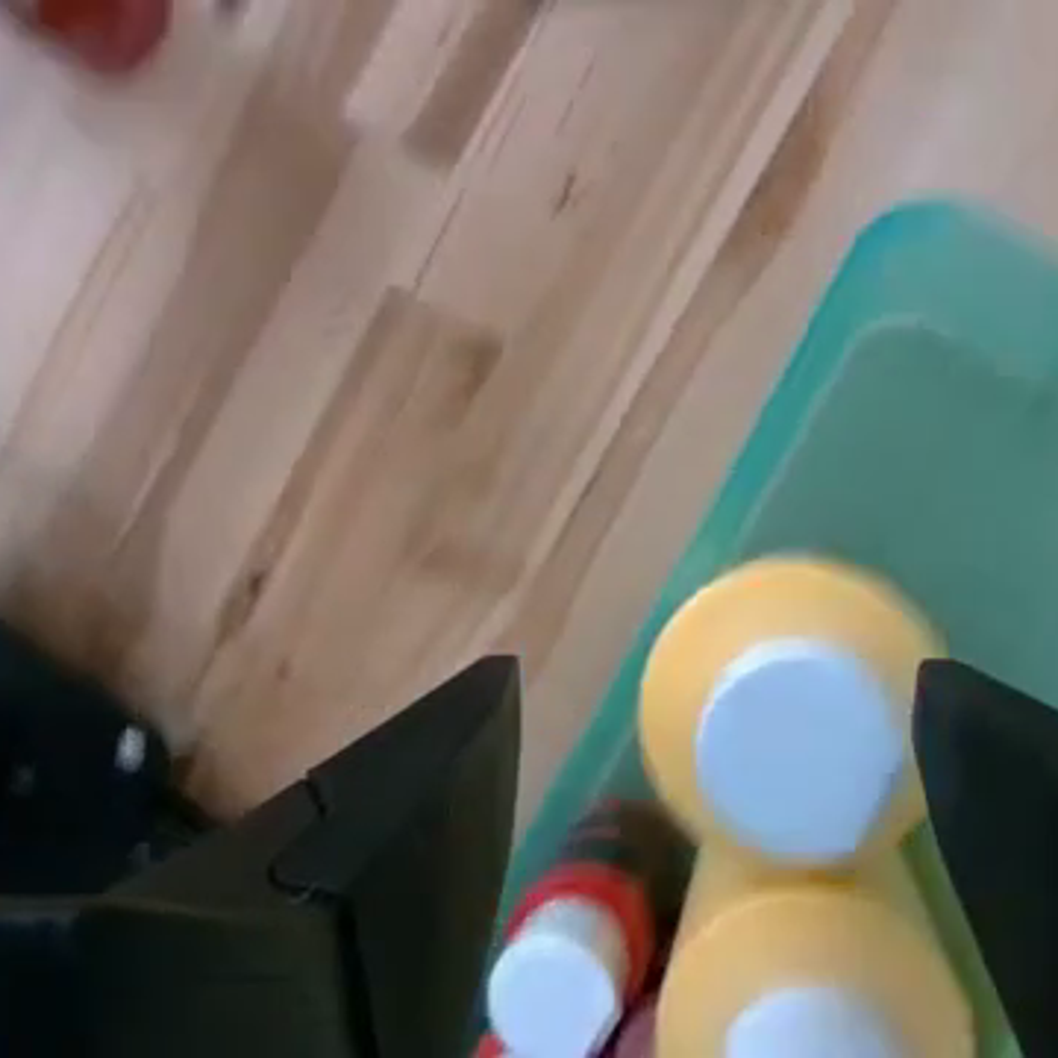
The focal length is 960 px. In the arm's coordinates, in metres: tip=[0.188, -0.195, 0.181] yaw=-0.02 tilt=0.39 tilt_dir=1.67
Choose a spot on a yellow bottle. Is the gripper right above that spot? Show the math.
Yellow bottle: pixel (792, 648)
Spot straight below the gripper: (704, 666)
Offset right in the image ≈ 0.014 m
Offset up in the image ≈ 0.003 m
Image right, in the arm's axes = (cos(yaw), sin(yaw)) = (cos(-0.02), sin(-0.02)) = (1.000, -0.020)
Image up, in the arm's axes = (-sin(yaw), cos(yaw)) = (0.020, 1.000)
Move = offset right × image right + offset up × image up = 0.014 × (1.000, -0.020) + 0.003 × (0.020, 1.000) = (0.014, 0.003) m
Target = tip + move = (0.188, -0.195) + (0.014, 0.003) = (0.202, -0.192) m
Distance to move = √(0.014² + 0.003²) = 0.014 m
Lined up (within 0.02 m)? 0.014 < 0.02, so yes
